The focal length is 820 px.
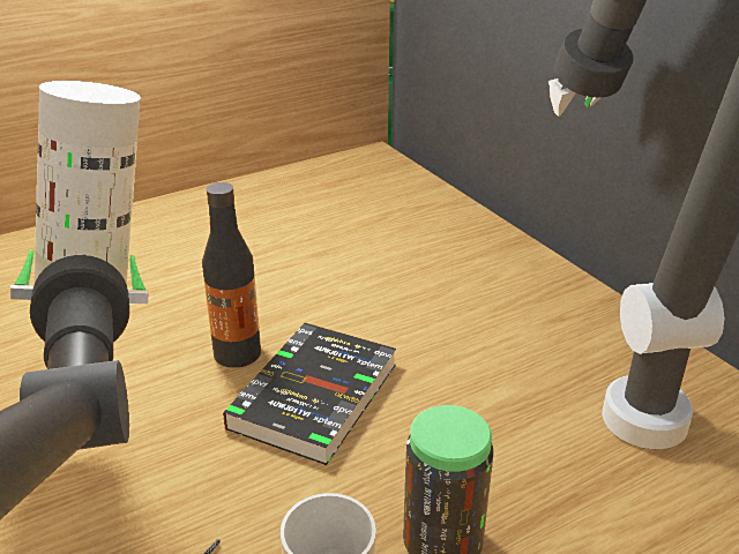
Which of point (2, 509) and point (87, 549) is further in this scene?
point (87, 549)

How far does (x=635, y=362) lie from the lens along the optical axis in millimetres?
873

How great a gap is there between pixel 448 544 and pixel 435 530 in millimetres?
20

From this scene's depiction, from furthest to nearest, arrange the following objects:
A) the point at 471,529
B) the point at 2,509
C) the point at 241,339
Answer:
the point at 241,339
the point at 471,529
the point at 2,509

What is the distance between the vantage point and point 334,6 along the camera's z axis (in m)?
1.399

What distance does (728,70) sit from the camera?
3.078ft

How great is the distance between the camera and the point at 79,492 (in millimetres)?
831

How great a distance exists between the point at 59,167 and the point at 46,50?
21.89 inches

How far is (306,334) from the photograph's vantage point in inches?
40.05

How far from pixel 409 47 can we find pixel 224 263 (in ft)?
2.372

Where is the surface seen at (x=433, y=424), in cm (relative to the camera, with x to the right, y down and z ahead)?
(5.6, 12.8, 71.2)

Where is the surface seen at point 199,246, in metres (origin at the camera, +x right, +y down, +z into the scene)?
(-0.262, -0.047, 1.249)

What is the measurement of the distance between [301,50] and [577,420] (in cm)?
81.2

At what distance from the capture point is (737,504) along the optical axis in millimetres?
824

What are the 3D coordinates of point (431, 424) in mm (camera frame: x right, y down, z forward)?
(54, 128, 712)

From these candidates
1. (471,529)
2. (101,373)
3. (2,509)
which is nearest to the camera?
(2,509)

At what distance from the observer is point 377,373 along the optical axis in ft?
3.128

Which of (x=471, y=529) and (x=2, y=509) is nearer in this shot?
(x=2, y=509)

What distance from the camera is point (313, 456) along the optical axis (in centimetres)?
87.0

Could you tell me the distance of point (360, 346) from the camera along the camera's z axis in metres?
0.996

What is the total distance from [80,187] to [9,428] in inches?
15.61

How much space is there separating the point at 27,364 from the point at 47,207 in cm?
34.3
